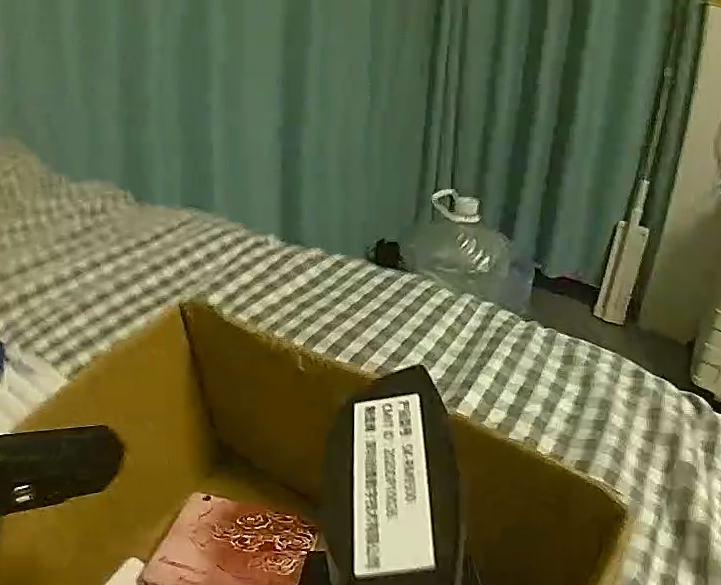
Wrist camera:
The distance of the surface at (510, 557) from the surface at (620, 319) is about 6.6 ft.
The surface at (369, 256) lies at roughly 7.2 ft from the camera.
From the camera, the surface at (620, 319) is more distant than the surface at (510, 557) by 6.0 ft.
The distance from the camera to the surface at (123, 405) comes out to 0.9 ft.
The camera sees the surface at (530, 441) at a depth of 1.2 ft.
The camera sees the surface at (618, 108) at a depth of 6.2 ft.
